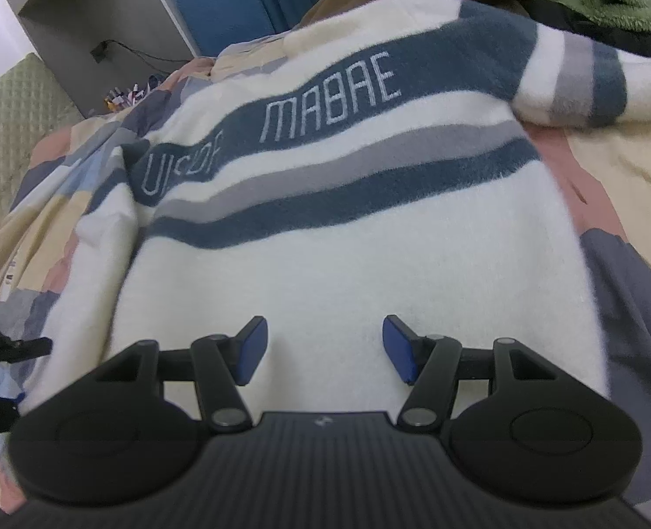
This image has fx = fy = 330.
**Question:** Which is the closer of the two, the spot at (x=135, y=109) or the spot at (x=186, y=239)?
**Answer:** the spot at (x=186, y=239)

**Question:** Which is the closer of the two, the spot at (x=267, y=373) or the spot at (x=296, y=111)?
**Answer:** the spot at (x=267, y=373)

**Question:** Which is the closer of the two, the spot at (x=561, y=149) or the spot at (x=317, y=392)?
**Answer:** the spot at (x=317, y=392)

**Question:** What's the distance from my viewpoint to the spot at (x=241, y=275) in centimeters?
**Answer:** 21.8 cm

